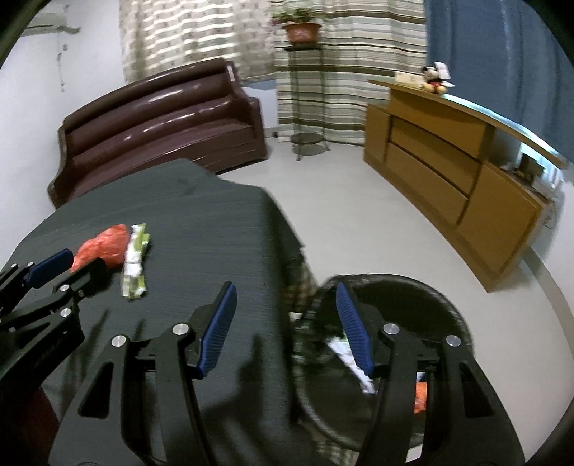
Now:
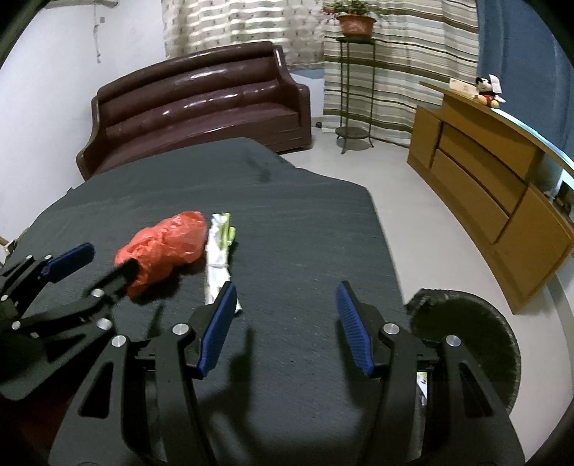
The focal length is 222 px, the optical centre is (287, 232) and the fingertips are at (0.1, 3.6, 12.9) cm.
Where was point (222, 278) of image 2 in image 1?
[136, 272]
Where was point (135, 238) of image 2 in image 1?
[82, 247]
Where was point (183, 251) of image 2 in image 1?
[111, 254]
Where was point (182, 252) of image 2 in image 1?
[111, 254]
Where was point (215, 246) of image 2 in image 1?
[132, 249]
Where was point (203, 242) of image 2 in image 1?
[125, 246]
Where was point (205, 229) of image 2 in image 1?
[127, 237]
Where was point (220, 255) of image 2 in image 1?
[135, 255]
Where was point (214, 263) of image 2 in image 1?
[130, 260]
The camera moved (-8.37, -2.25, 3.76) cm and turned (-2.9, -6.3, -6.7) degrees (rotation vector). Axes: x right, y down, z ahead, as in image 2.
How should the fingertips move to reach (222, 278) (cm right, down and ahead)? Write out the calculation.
In image 1: (136, 272)
Lens distortion: too large to triangulate
Depth ≈ 15.3 cm
Right of the camera ≈ -4.7 cm
Down from the camera ≈ 3.4 cm
Offset = (right, down, depth) − fingertips = (-4.7, 3.4, 15.3) − (0.1, 3.6, 12.9) = (-4.8, -0.2, 2.4) cm
If I closed now, would that point be between the fingertips? no
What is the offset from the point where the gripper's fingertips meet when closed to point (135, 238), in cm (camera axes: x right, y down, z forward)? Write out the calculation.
In image 1: (82, 247)
Lens distortion: too large to triangulate
Depth ≈ 15.0 cm
Right of the camera ≈ -12.4 cm
Down from the camera ≈ 0.5 cm
Offset = (right, down, depth) − fingertips = (-12.4, 0.5, 15.0) − (0.1, 3.6, 12.9) = (-12.5, -3.1, 2.1) cm
If I closed now, would that point be between the fingertips? no
